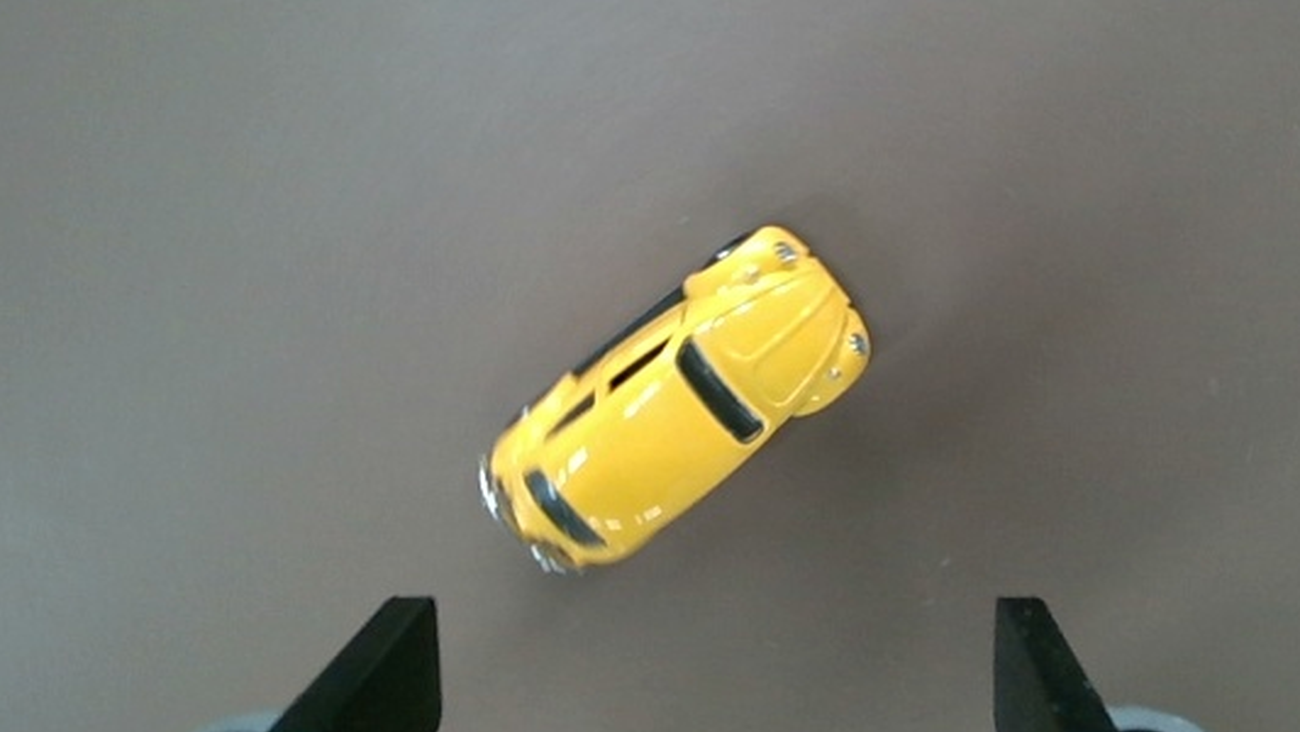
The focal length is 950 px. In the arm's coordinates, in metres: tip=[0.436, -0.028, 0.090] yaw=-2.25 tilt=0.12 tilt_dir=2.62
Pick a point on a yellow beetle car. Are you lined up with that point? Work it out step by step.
Yellow beetle car: at (752, 345)
Spot straight below the gripper: (730, 454)
Offset right in the image ≈ 0.006 m
Offset up in the image ≈ 0.026 m
Image right, in the arm's axes = (cos(yaw), sin(yaw)) = (cos(-2.25), sin(-2.25)) = (-0.628, -0.778)
Image up, in the arm's axes = (-sin(yaw), cos(yaw)) = (0.778, -0.628)
Move = offset right × image right + offset up × image up = 0.006 × (-0.628, -0.778) + 0.026 × (0.778, -0.628) = (0.016, -0.021) m
Target = tip + move = (0.436, -0.028) + (0.016, -0.021) = (0.452, -0.049) m
Length of the move = √(0.016² + (-0.021)²) = 0.026 m
Lined up (within 0.02 m)? 0.026 ≥ 0.02, so no
